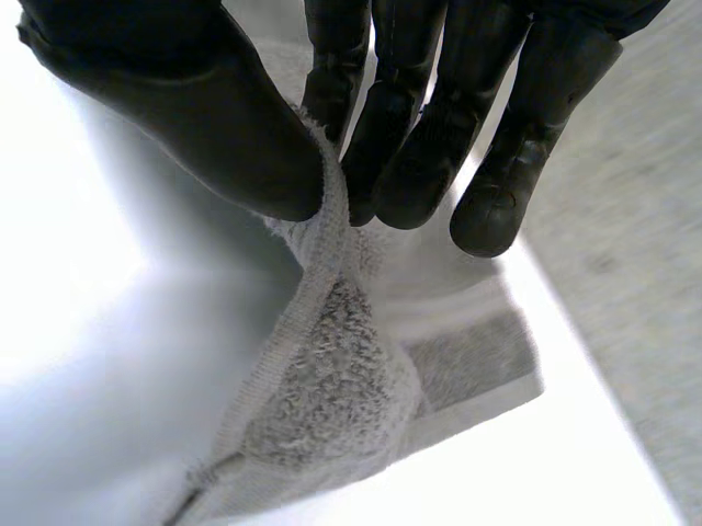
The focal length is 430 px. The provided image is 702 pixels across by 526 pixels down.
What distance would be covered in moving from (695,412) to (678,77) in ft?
1.252

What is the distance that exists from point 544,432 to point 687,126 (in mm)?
375

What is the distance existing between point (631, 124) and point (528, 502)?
44.2 centimetres

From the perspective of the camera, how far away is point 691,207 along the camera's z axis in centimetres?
48.1

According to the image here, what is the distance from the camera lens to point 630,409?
532mm

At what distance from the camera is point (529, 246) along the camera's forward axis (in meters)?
0.605

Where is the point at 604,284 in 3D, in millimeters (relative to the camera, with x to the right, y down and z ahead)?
(327, 32, 544)

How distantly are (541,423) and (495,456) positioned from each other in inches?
3.35

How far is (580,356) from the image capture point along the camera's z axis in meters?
0.542

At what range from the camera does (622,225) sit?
0.527m

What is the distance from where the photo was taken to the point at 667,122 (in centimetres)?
49.1

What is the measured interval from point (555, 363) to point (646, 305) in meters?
0.139

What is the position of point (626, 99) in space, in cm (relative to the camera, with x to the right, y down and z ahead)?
(33.8, -19.4, 51.7)

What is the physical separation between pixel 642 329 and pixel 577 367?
9.1 cm

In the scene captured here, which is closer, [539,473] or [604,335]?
[539,473]

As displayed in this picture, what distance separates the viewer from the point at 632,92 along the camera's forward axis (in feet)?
1.684

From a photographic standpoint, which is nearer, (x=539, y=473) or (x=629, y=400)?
(x=539, y=473)

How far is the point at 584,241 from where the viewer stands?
55.8cm

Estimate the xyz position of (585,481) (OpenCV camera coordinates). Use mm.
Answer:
(233, 218, 418)

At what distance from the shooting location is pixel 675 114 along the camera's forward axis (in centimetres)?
48.6
